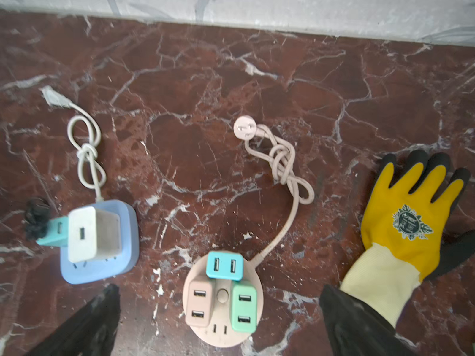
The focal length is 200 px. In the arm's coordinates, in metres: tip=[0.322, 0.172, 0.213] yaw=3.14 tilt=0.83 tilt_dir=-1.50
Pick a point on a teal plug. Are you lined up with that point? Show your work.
Teal plug: at (223, 265)
Spot straight below the gripper: (228, 275)
Gap right in the image ≈ -0.004 m
Gap up in the image ≈ 0.009 m
Image right, in the arm's axes = (cos(yaw), sin(yaw)) = (cos(3.14), sin(3.14)) = (-1.000, 0.002)
Image up, in the arm's axes = (-sin(yaw), cos(yaw)) = (-0.002, -1.000)
Move = gap right · image right + gap up · image up = -0.004 · (-1.000, 0.002) + 0.009 · (-0.002, -1.000) = (0.004, -0.009) m
Goal = tip + move = (0.322, 0.172) + (0.004, -0.009) = (0.326, 0.163) m
Length of the move = √(0.004² + (-0.009)²) = 0.010 m
Lined up (within 0.02 m)? 0.010 < 0.02, so yes
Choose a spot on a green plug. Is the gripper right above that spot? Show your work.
Green plug: at (244, 308)
Spot straight below the gripper: (228, 275)
Gap right in the image ≈ 0.017 m
Gap up in the image ≈ -0.029 m
Image right, in the arm's axes = (cos(yaw), sin(yaw)) = (cos(3.14), sin(3.14)) = (-1.000, 0.002)
Image up, in the arm's axes = (-sin(yaw), cos(yaw)) = (-0.002, -1.000)
Move = gap right · image right + gap up · image up = 0.017 · (-1.000, 0.002) + (-0.029) · (-0.002, -1.000) = (-0.017, 0.029) m
Goal = tip + move = (0.322, 0.172) + (-0.017, 0.029) = (0.305, 0.201) m
Length of the move = √((-0.017)² + 0.029²) = 0.034 m
Lined up (within 0.02 m)? 0.034 ≥ 0.02, so no
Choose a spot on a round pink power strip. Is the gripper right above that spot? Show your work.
Round pink power strip: at (220, 334)
Spot straight below the gripper: (228, 275)
Gap right in the image ≈ -0.011 m
Gap up in the image ≈ -0.064 m
Image right, in the arm's axes = (cos(yaw), sin(yaw)) = (cos(3.14), sin(3.14)) = (-1.000, 0.002)
Image up, in the arm's axes = (-sin(yaw), cos(yaw)) = (-0.002, -1.000)
Move = gap right · image right + gap up · image up = -0.011 · (-1.000, 0.002) + (-0.064) · (-0.002, -1.000) = (0.011, 0.064) m
Goal = tip + move = (0.322, 0.172) + (0.011, 0.064) = (0.333, 0.236) m
Length of the move = √(0.011² + 0.064²) = 0.065 m
Lined up (within 0.02 m)? 0.065 ≥ 0.02, so no
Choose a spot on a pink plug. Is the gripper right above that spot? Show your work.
Pink plug: at (198, 304)
Spot straight below the gripper: (228, 275)
Gap right in the image ≈ -0.031 m
Gap up in the image ≈ -0.026 m
Image right, in the arm's axes = (cos(yaw), sin(yaw)) = (cos(3.14), sin(3.14)) = (-1.000, 0.002)
Image up, in the arm's axes = (-sin(yaw), cos(yaw)) = (-0.002, -1.000)
Move = gap right · image right + gap up · image up = -0.031 · (-1.000, 0.002) + (-0.026) · (-0.002, -1.000) = (0.031, 0.026) m
Goal = tip + move = (0.322, 0.172) + (0.031, 0.026) = (0.353, 0.198) m
Length of the move = √(0.031² + 0.026²) = 0.040 m
Lined up (within 0.02 m)? 0.040 ≥ 0.02, so no
